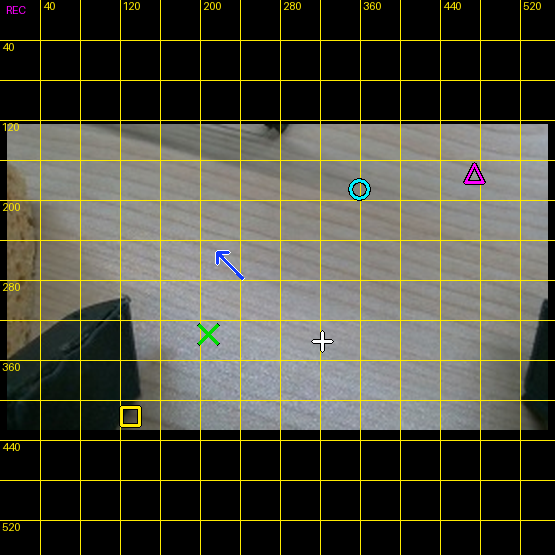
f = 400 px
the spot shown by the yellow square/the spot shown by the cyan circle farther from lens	The spot shown by the cyan circle.
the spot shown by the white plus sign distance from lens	4.0 inches.
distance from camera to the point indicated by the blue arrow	4.5 inches.
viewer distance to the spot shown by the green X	4.1 inches.
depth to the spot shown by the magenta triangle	4.8 inches.
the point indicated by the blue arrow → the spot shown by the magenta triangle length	3.3 inches.
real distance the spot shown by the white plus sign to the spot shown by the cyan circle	1.9 inches.
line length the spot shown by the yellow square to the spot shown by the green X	1.0 inches.
